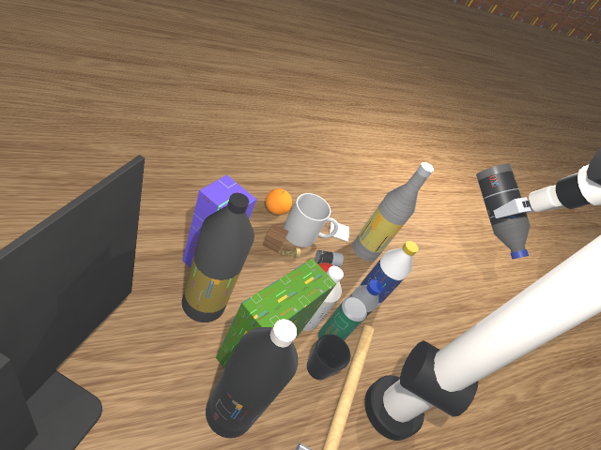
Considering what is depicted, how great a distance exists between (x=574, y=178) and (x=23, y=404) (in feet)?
2.814

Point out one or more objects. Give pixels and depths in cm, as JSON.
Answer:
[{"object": "bottle", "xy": [392, 269], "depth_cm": 90.0}]

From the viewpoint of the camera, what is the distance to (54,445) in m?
0.613

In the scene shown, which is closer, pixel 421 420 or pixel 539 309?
pixel 539 309

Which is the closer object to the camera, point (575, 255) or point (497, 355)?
point (575, 255)

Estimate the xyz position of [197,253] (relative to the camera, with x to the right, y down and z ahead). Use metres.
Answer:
(-0.172, 0.048, 0.701)

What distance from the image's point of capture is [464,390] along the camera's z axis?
678mm

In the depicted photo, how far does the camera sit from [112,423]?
2.178 feet

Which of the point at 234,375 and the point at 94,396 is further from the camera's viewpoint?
the point at 94,396

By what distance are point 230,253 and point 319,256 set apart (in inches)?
14.76

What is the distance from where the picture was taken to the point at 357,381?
0.830 m

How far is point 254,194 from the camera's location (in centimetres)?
110.4

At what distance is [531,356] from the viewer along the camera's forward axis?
106.5cm

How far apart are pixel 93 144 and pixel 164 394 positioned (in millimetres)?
637

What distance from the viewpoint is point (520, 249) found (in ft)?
2.642

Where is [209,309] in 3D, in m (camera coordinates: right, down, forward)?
(-0.170, 0.160, 0.790)

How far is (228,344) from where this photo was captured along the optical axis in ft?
2.388

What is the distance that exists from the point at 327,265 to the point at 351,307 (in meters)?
0.165
